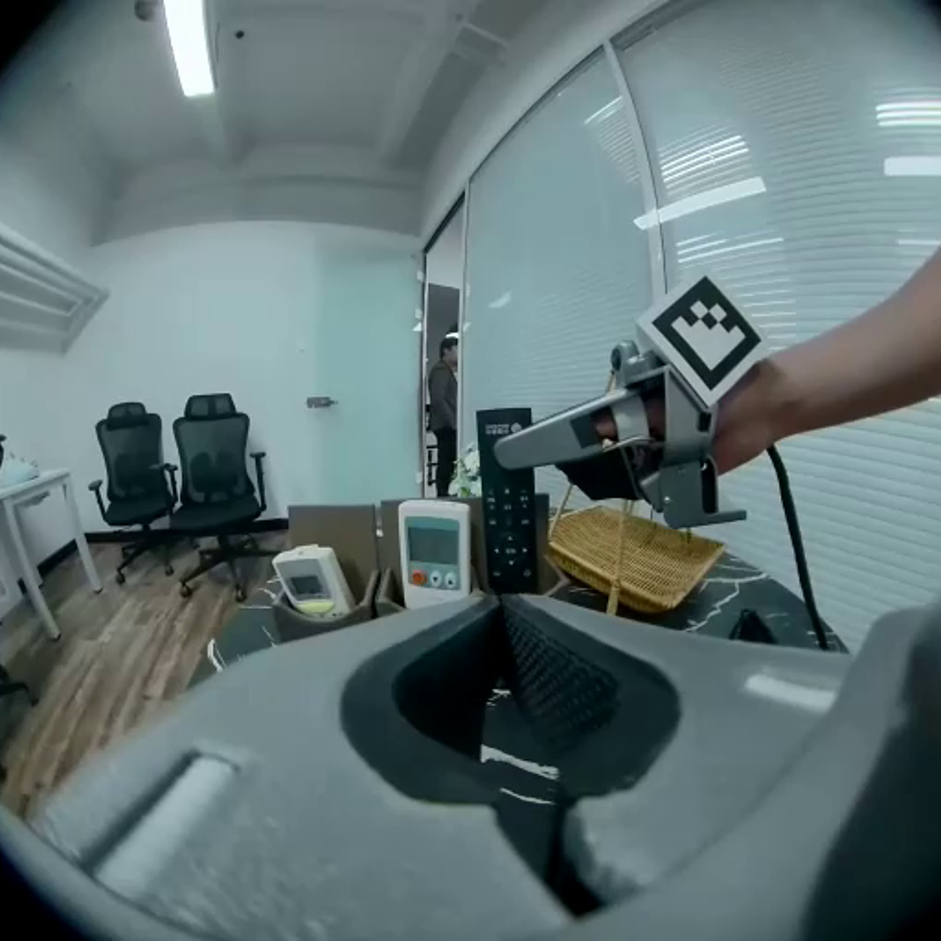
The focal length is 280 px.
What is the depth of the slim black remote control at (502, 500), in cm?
21.7
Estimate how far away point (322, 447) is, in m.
1.909
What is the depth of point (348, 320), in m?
1.850
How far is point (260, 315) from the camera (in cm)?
149.9
